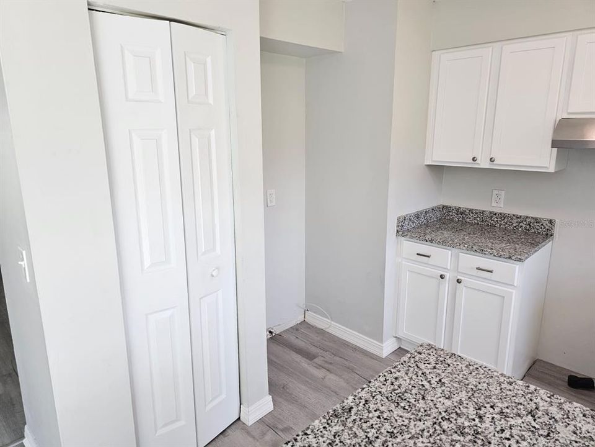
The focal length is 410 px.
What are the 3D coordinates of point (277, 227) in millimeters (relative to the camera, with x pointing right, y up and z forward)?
(-151, -30, 3047)

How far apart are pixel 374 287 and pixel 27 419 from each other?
214 centimetres

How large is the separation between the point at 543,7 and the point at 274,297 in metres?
2.50

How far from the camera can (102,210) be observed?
1469 mm

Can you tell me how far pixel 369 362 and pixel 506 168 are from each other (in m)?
1.56

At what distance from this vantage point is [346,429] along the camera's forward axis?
0.88 metres

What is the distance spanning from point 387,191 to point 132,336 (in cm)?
173

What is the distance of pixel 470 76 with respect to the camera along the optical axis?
102 inches

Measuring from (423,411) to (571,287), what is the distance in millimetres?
2255

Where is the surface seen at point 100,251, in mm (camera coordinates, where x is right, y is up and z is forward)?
(-720, -103, 1486)

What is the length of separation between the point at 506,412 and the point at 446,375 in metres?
0.16

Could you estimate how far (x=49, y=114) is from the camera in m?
1.31

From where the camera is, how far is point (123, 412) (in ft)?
5.39

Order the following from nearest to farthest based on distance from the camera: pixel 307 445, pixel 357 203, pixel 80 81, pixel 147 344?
pixel 307 445 < pixel 80 81 < pixel 147 344 < pixel 357 203

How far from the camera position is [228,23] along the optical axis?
175 cm

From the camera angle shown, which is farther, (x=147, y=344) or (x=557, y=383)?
(x=557, y=383)

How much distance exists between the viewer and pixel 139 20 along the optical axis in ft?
4.93

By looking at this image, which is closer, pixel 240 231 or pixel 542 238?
pixel 240 231

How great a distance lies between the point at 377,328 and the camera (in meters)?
2.91

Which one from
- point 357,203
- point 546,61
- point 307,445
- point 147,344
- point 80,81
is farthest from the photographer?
point 357,203

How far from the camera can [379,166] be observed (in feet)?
8.77

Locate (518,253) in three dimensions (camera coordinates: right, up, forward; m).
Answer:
(1.25, -0.17, 2.30)

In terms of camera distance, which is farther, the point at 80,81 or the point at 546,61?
the point at 546,61
